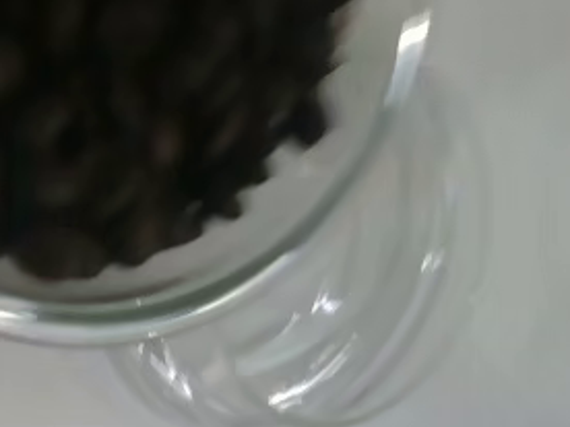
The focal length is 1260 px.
farther from camera: the surface at x=58, y=192 or the surface at x=343, y=401? Answer in a sentence.
From the camera's viewpoint, the farther of the surface at x=58, y=192 and the surface at x=343, y=401 is the surface at x=343, y=401.
farther from camera: the surface at x=215, y=386 or the surface at x=533, y=81? Answer in a sentence.
From the camera's viewpoint, the farther of the surface at x=215, y=386 and the surface at x=533, y=81 is the surface at x=533, y=81.
farther from camera: the surface at x=385, y=174 or the surface at x=85, y=215? Answer in a sentence.
From the camera's viewpoint, the farther of the surface at x=385, y=174 and the surface at x=85, y=215 is the surface at x=385, y=174.
What's the z-distance of the surface at x=304, y=263 from the camera? Tell me briefly.
From the lens, the surface at x=304, y=263 is about 27.8cm away.
Roughly how far is the surface at x=58, y=192 from the surface at x=385, y=174 in the actual scene? Answer in a sentence.
The vector from the surface at x=58, y=192 to the surface at x=385, y=174 has a length of 14.5cm.
